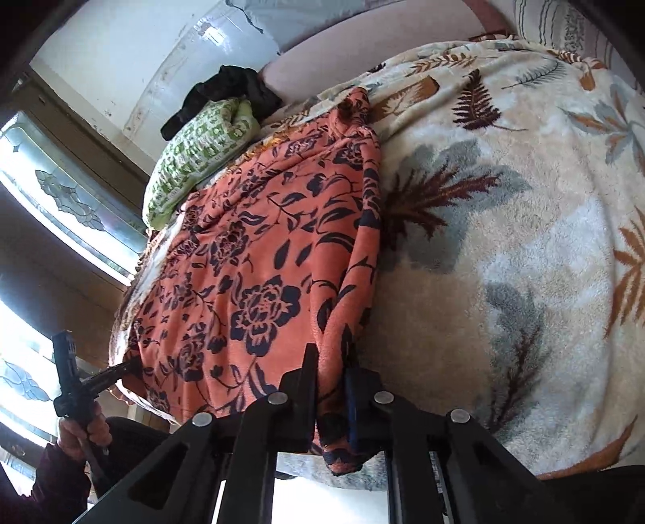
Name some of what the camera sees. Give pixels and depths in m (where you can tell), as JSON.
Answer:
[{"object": "window", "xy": [60, 201]}, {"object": "black cloth", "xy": [226, 93], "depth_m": 0.558}]

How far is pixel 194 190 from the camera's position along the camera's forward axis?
67.3cm

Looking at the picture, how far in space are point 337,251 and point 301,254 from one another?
0.055 m

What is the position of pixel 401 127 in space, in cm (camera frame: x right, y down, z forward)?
(9.1, -19.4, 25.2)

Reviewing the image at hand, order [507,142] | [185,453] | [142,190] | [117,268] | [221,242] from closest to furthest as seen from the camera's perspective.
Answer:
[185,453], [507,142], [221,242], [117,268], [142,190]

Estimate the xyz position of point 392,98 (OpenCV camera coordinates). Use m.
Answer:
(0.110, -0.314, 0.321)

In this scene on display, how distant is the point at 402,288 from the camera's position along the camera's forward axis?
14.7 cm

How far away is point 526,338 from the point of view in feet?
0.300

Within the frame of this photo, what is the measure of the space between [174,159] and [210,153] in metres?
0.133

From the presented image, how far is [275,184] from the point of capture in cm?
30.5

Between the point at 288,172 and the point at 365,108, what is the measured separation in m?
0.165

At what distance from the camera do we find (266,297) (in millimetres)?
202

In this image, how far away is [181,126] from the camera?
585 millimetres

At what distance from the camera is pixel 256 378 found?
0.166 metres

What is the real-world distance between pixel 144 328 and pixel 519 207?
1.632 ft

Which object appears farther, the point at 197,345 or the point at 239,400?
the point at 197,345

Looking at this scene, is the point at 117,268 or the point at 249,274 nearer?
the point at 249,274

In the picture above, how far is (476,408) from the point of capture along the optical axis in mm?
91
